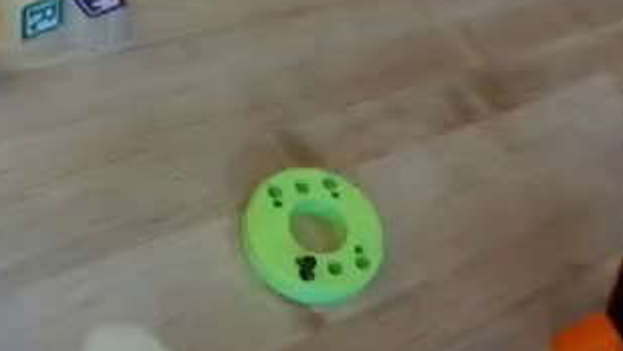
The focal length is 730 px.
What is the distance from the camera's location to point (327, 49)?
56.1 cm

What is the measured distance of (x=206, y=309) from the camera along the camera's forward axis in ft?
1.363

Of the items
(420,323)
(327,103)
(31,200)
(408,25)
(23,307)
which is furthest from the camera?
(408,25)

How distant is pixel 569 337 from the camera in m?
0.462

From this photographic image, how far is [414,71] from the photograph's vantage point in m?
0.579

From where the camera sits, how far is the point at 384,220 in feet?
1.615

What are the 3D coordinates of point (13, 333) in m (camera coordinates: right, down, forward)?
(-0.157, 0.083, 0.372)

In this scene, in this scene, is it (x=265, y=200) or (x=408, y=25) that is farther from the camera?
(x=408, y=25)

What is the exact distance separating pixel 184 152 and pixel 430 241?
174 mm

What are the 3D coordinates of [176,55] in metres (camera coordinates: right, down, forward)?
(-0.093, -0.082, 0.511)

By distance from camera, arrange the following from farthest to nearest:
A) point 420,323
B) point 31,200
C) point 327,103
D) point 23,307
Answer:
point 327,103
point 420,323
point 31,200
point 23,307

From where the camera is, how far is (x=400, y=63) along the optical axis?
1.901 feet

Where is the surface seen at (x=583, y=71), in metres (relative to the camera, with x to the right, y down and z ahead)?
(0.230, -0.087, 0.647)

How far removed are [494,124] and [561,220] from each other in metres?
0.090

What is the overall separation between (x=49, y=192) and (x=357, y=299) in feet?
0.644

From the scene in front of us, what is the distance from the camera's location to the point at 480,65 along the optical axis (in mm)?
608

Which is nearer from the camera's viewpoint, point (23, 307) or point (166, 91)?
point (23, 307)

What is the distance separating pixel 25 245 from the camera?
1.318 ft

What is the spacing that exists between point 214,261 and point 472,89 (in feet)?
0.875

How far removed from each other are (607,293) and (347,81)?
23.9 cm

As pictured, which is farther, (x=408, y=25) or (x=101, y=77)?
(x=408, y=25)

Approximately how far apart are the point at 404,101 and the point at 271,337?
0.730 feet

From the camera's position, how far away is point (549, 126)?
596 millimetres
